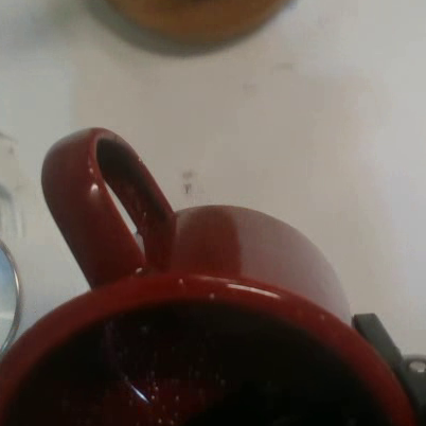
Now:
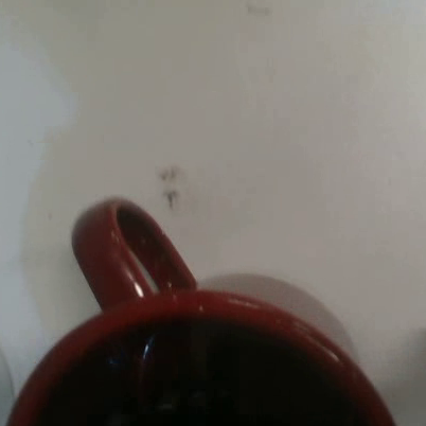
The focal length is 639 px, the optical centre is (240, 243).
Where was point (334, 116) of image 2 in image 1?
[292, 143]
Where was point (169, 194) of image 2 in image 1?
[186, 185]
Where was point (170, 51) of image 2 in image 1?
[197, 99]
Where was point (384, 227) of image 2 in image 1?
[318, 212]
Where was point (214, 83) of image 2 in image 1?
[222, 119]
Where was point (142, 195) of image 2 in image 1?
[172, 184]
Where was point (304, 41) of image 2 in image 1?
[277, 99]
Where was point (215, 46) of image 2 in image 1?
[225, 98]
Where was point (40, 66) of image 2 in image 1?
[119, 103]
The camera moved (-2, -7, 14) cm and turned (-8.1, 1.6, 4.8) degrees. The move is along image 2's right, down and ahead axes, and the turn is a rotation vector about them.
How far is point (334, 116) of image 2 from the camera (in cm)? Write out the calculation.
In image 1: (292, 143)
Lens distortion: small
With the camera's turn undone = (292, 143) rotated by (8.1, -1.6, -4.8) degrees = (263, 45)
Shift in x = 263 - 334 = -71 px
Pixels from centre = 263 - 240 = 23 px
Depth = (focal length * move right - pixels from centre * move ahead) / shift = (639 * (-2) - 23 * 14) / (-71) = (-1278 - 322) / (-71) = -1600 / (-71) = 22.5 cm
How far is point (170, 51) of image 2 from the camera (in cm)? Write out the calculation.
In image 1: (197, 99)
Lens distortion: small
With the camera's turn undone = (197, 99) rotated by (8.1, -1.6, -4.8) degrees = (160, 5)
Shift in y = 5 - 51 = -46 px
Pixels from centre = 5 - 243 = -238 px
Depth = (focal length * move down - pixels from centre * move ahead) / shift = (639 * (-7) - (-238) * 14) / (-46) = (-4473 - (-3332)) / (-46) = -1141 / (-46) = 24.8 cm
